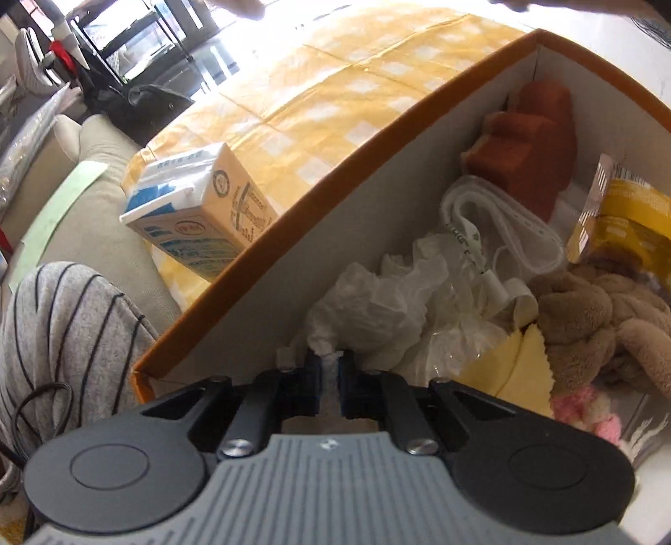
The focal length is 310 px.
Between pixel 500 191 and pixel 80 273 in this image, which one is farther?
pixel 80 273

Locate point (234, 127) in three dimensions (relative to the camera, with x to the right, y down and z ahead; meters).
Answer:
(-0.103, -0.166, 0.294)

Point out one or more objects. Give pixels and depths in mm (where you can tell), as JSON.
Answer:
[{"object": "milk carton", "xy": [197, 210], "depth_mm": 123}, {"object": "yellow snack packet", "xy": [620, 218]}, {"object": "crumpled white tissue", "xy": [368, 302], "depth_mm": 117}, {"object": "orange box", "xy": [293, 210]}, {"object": "brown plush toy", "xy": [595, 318]}, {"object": "beige sofa", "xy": [84, 201], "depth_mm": 358}]

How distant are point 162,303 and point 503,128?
28.1cm

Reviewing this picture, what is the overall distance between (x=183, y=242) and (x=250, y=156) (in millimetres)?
149

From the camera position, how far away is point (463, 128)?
127 millimetres

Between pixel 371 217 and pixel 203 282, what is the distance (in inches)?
6.23

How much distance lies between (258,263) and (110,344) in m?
0.146

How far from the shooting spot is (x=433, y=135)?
0.388 ft

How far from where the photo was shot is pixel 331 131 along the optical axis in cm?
25.5

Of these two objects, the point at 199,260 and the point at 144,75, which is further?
the point at 144,75

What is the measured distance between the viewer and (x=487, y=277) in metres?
0.129

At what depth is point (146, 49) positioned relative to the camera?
133.6 cm

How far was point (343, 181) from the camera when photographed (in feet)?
0.356

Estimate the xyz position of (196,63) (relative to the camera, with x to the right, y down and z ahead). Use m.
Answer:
(-0.791, -1.289, 1.388)

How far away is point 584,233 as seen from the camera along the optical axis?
0.150 metres

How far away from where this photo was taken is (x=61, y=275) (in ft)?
0.562

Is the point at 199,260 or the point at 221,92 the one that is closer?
the point at 199,260
